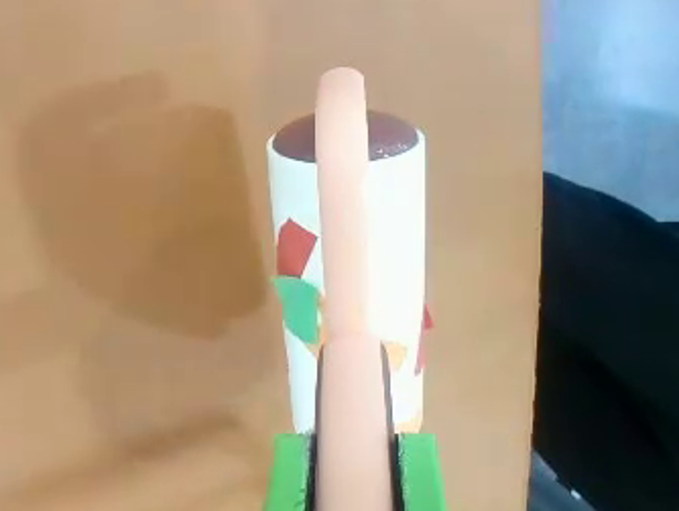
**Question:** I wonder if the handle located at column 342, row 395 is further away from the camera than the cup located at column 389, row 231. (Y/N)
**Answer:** N.

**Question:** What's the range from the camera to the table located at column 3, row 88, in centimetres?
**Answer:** About 20.4 cm from the camera.

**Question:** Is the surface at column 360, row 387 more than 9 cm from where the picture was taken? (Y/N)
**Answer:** Y.

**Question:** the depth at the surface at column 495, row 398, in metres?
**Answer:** Approximately 0.352 m.

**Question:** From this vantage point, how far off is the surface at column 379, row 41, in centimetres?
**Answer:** Roughly 26.6 cm.

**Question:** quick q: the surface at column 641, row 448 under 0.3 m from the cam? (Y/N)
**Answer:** N.

